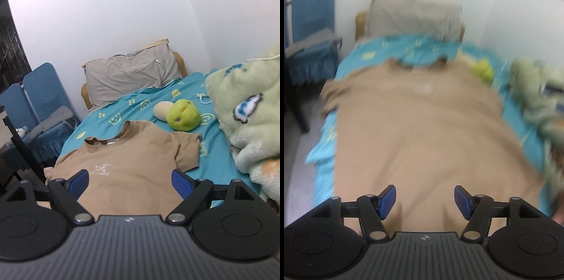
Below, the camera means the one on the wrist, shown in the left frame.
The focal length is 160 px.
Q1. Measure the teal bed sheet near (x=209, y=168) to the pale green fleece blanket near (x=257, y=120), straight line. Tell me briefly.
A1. About 16.6 cm, straight-line.

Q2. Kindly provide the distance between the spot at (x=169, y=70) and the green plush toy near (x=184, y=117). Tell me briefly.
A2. Around 69.6 cm.

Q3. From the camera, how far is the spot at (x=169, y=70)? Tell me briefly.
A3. That's 100.8 cm.

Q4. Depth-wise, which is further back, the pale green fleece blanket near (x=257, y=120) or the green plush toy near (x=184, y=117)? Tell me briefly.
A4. The green plush toy lies farther out.

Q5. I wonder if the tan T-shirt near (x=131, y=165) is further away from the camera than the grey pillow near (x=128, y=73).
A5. No

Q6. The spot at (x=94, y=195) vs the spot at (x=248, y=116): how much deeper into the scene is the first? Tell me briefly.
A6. by 15.8 cm

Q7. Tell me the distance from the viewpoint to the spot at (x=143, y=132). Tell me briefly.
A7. 49.6 cm from the camera.

